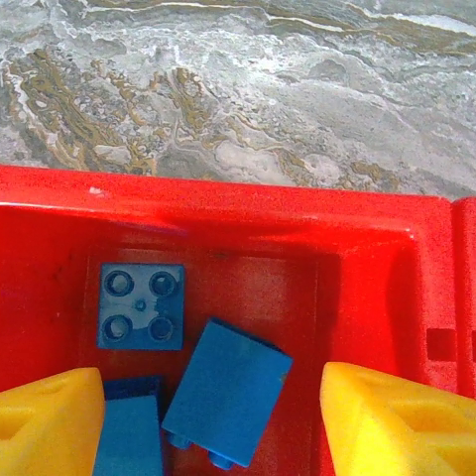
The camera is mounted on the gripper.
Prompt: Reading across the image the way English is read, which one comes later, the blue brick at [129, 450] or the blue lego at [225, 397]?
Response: the blue lego

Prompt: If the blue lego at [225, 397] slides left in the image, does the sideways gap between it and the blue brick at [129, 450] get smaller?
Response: yes

